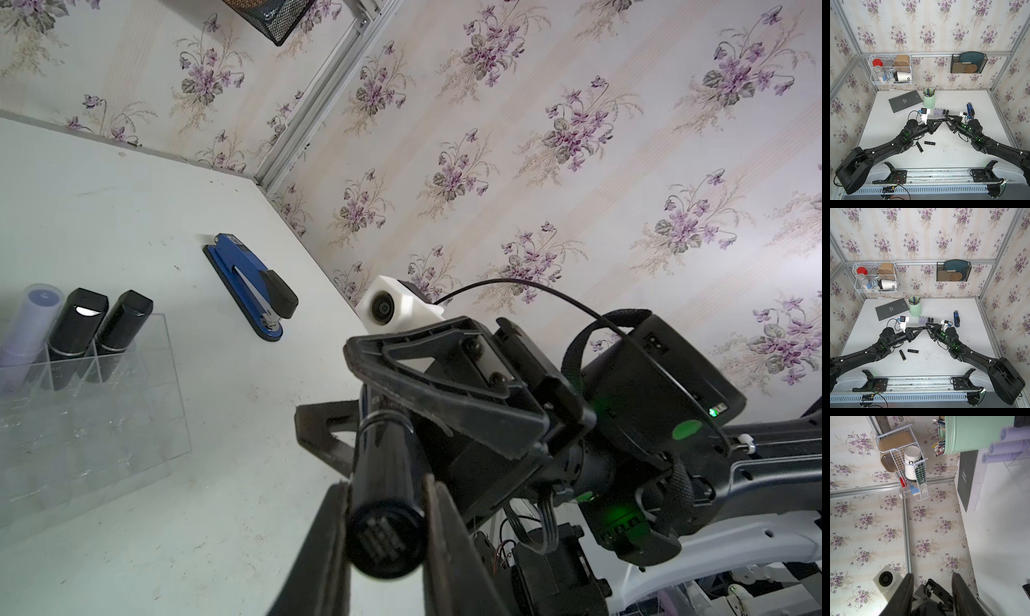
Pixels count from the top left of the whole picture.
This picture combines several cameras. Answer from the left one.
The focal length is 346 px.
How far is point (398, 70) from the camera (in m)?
0.69
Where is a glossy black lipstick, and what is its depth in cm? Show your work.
Location: (380, 470)
Endpoints: (351, 480), (422, 485)
Apparent size = √((422 - 351)² + (485 - 480)²) = 71 px
True size ≈ 1.7 cm
Distance from the camera = focal length · true size / apparent size = 346 · 1.7 / 71 = 8.3 cm
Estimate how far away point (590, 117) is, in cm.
59.3
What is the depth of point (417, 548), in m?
0.08
